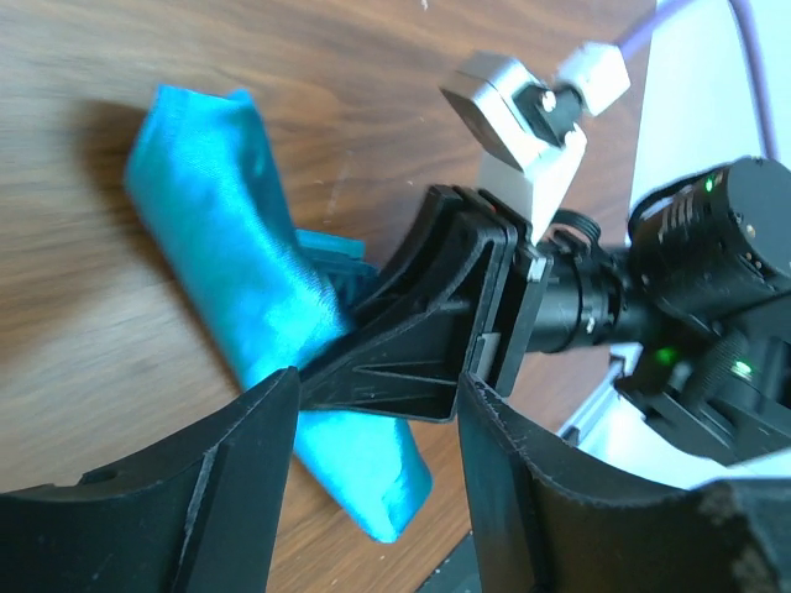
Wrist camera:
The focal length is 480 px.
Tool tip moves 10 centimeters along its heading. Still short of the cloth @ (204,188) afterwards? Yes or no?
no

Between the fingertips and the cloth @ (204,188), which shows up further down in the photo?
the fingertips

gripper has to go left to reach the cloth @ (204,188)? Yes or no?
yes

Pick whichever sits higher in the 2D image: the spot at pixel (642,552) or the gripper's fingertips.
the gripper's fingertips

